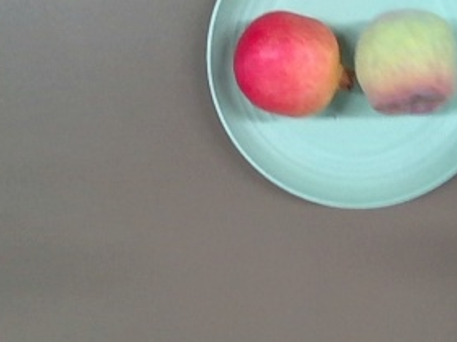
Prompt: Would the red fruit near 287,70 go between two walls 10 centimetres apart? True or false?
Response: True.

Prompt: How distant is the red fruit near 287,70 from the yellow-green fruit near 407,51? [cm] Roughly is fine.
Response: 8

